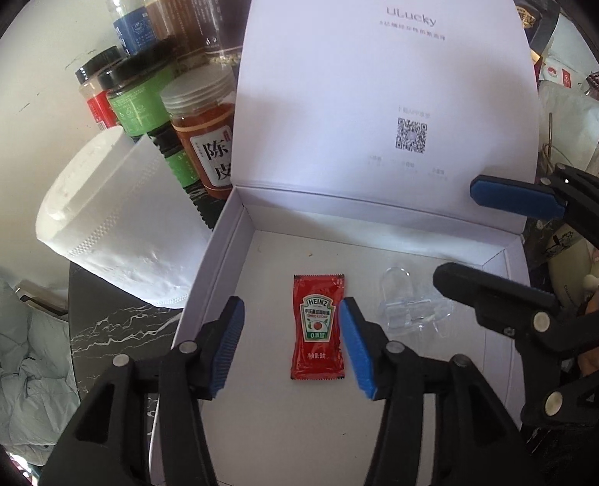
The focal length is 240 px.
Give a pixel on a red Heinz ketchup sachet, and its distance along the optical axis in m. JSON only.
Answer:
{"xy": [318, 327], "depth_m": 0.155}

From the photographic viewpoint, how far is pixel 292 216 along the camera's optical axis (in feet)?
0.56

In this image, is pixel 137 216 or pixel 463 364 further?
pixel 137 216

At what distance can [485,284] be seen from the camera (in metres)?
0.06

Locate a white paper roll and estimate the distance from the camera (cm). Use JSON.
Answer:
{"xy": [119, 223], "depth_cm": 8.6}

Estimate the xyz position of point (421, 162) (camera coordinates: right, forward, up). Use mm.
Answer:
(75, 124, 48)

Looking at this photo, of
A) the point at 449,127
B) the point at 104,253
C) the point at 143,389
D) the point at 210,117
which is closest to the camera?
the point at 143,389

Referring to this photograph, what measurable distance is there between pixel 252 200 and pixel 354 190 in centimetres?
7.1

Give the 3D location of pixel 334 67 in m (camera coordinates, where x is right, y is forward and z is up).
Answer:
(0.022, 0.113, 0.105)

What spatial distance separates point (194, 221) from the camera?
0.14 metres

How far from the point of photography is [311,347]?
14.8 centimetres

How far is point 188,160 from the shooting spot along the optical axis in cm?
20.0

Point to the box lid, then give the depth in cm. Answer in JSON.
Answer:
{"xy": [388, 100], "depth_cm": 11.4}

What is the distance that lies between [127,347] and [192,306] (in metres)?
0.12

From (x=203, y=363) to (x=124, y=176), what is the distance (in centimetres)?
8.4

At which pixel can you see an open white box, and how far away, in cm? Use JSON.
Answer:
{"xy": [223, 261], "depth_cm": 15.1}

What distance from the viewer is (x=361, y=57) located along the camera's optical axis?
0.349 feet

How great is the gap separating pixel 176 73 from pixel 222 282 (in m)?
0.18

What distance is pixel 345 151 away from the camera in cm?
13.2

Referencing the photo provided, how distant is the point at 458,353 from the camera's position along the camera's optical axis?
0.14m

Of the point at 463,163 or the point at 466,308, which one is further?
the point at 466,308
